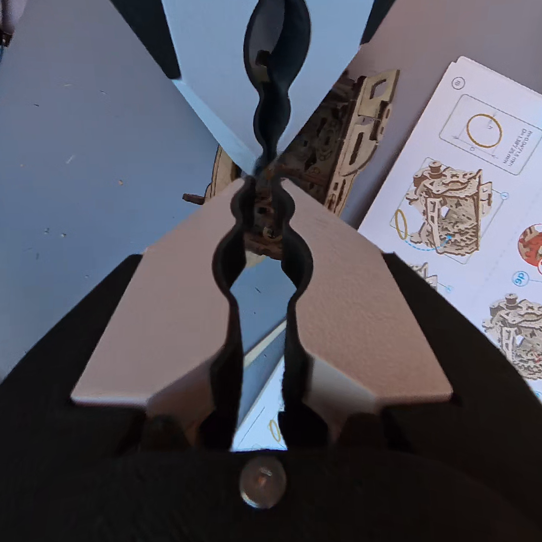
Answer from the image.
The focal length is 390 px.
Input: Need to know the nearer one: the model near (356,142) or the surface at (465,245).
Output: the model near (356,142)
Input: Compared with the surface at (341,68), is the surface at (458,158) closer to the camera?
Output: no
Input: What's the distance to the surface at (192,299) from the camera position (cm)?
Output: 8.5 cm
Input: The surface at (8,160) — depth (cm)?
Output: 24.7 cm
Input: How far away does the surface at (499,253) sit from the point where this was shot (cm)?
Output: 20.3 cm
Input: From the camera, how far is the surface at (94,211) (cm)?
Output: 24.6 cm
